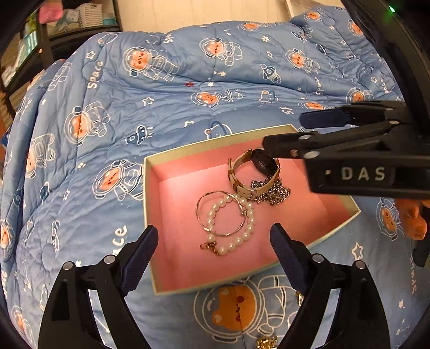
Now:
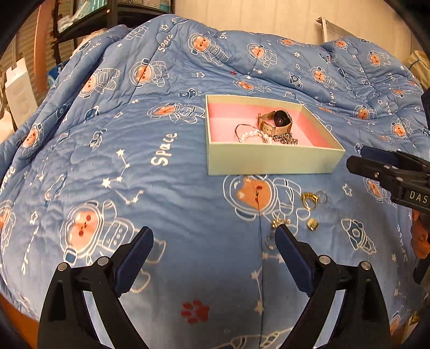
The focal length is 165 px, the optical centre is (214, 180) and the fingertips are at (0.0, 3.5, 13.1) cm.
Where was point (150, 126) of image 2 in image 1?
[97, 214]
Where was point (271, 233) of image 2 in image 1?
out of view
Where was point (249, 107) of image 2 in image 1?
[214, 153]
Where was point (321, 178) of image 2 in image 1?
[329, 244]
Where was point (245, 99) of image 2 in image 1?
[204, 145]
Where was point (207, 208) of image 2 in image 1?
[181, 339]
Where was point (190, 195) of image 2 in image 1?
[160, 326]
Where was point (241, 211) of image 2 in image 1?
[220, 337]
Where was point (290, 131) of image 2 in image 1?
[278, 179]
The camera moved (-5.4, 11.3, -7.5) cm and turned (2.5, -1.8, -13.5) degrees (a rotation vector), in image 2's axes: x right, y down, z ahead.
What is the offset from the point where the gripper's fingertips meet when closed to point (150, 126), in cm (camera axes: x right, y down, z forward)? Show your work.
In image 1: (97, 214)
Lens distortion: too large to triangulate
Depth by eye ≈ 26.5 cm
Right of the camera ≈ -11.3 cm
Down from the camera ≈ -9.6 cm
Offset = (right, down, depth) - fingertips = (-11.3, -9.6, 26.5) - (0.0, 3.5, 13.1) = (-11.3, -13.1, 13.4) cm
Is that point where the fingertips would close? no
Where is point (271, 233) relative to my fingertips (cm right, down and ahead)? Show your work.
In image 1: out of view, so can't triangulate
Depth by eye ≈ 15.4 cm
Right of the camera ≈ 5.7 cm
Down from the camera ≈ 5.3 cm
Offset = (right, down, depth) - fingertips = (5.7, 5.3, 15.4) - (0.0, 3.5, 13.1) = (5.7, 1.8, 2.3) cm
Is that point where the fingertips would close? no
